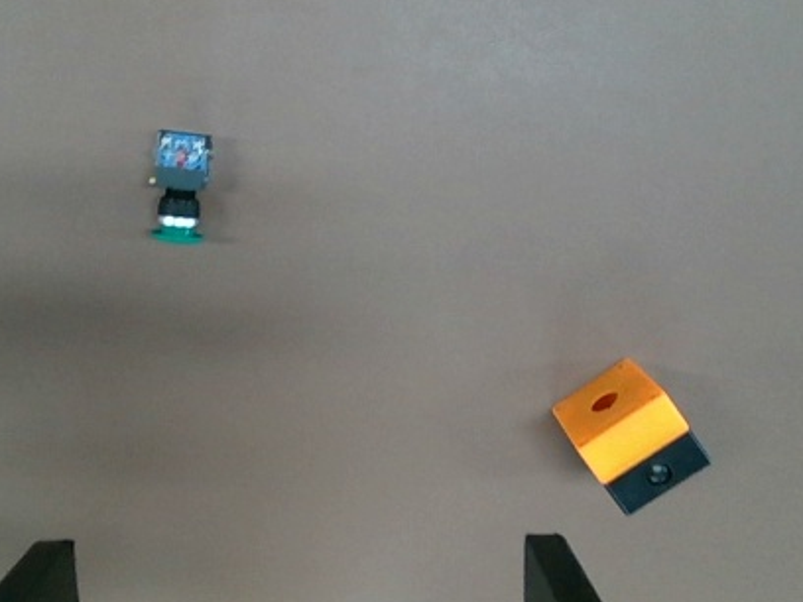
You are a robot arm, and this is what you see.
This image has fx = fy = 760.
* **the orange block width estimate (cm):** 7.1
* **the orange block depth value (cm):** 52.6
